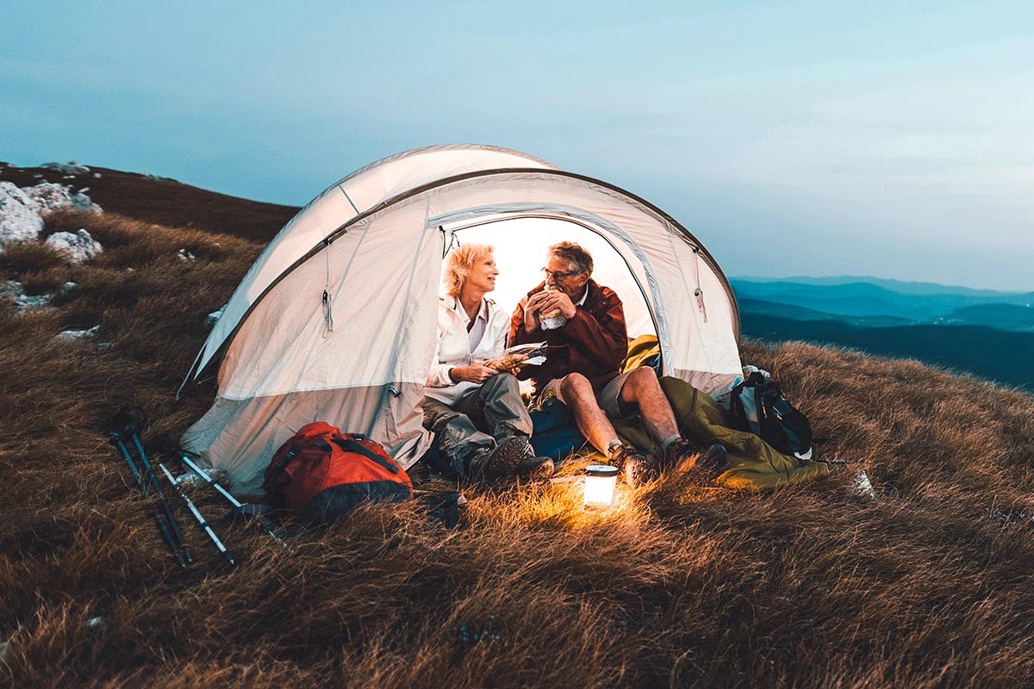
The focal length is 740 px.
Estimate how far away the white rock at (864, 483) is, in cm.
439.8
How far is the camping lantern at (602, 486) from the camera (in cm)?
366.6
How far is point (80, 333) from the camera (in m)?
6.240
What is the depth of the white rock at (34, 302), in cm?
717.2
